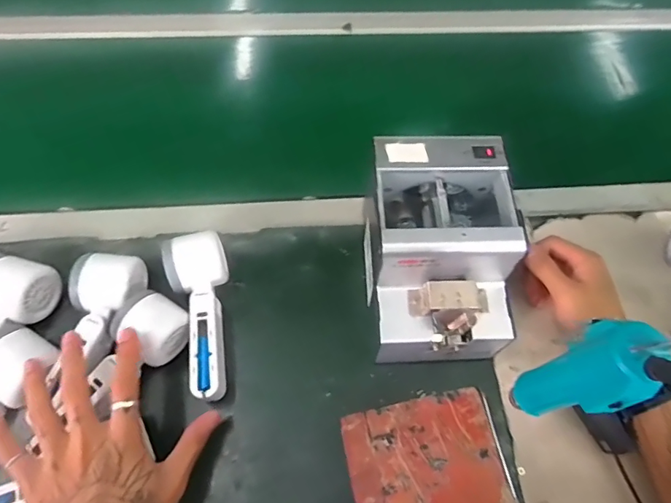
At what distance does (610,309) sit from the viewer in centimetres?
45.0

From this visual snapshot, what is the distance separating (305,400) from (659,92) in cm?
141.3

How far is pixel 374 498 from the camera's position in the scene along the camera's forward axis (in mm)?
403

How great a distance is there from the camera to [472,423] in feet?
1.405

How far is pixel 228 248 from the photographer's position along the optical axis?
553mm

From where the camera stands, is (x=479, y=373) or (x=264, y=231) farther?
(x=264, y=231)

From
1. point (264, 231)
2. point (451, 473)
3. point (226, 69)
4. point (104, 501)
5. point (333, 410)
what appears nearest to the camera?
point (104, 501)

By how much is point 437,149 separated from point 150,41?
2.023 ft

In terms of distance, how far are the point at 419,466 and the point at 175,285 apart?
28.6cm

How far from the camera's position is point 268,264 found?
21.21 inches

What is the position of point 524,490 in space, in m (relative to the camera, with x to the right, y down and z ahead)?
(0.175, 0.221, 0.438)

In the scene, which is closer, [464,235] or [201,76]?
[464,235]

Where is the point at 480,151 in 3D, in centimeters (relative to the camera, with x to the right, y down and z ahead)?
(13.3, -9.1, 43.1)

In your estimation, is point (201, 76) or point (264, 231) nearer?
point (264, 231)

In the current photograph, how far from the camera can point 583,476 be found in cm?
44.0

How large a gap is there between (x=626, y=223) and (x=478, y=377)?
275mm

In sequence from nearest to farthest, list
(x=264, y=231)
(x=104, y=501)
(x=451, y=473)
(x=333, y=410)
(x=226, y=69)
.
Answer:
(x=104, y=501) → (x=451, y=473) → (x=333, y=410) → (x=264, y=231) → (x=226, y=69)

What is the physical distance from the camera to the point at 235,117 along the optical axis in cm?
91.8

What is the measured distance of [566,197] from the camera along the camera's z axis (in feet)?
1.896

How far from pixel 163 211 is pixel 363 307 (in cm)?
26.3

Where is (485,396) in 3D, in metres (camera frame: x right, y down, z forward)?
(0.149, 0.144, 0.471)

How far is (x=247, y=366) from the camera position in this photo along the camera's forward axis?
49.5 centimetres

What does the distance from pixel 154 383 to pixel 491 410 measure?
32.9 cm
